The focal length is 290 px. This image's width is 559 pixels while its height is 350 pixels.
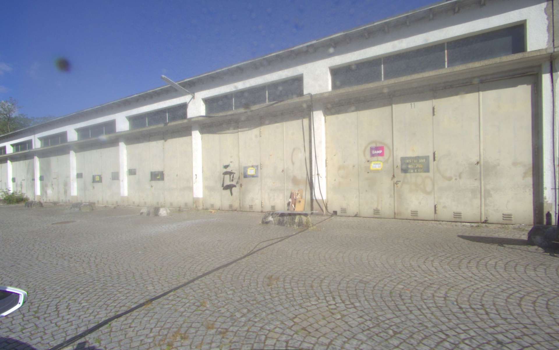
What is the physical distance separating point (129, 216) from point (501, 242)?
1139cm

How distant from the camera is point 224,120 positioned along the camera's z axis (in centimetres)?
1220

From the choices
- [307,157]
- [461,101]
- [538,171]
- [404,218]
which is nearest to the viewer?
[538,171]

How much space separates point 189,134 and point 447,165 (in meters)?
10.5

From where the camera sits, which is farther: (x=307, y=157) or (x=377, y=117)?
(x=307, y=157)

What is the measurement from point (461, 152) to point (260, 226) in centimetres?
578

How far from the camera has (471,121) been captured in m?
7.53

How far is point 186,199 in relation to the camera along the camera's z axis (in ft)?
44.5

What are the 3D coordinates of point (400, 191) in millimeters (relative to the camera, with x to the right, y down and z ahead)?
(3592, 330, 8508)

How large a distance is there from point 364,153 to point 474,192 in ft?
10.1

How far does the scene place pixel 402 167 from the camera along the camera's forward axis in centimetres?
847

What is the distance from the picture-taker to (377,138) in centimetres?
882

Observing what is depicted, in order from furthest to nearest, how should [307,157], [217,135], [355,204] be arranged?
[217,135]
[307,157]
[355,204]

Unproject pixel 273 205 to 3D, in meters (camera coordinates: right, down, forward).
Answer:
(-0.24, 0.90, 10.90)

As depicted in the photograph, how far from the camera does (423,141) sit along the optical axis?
26.7 ft

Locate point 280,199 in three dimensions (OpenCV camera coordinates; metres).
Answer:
(0.02, 0.68, 10.71)

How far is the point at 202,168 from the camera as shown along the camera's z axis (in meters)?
12.9

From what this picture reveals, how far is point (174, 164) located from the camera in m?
13.9

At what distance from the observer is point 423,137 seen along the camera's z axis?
8.16 metres

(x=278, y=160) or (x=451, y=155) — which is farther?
(x=278, y=160)

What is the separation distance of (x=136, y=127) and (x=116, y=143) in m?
1.60

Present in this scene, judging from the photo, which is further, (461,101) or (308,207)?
(308,207)

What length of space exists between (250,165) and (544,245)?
29.0 ft
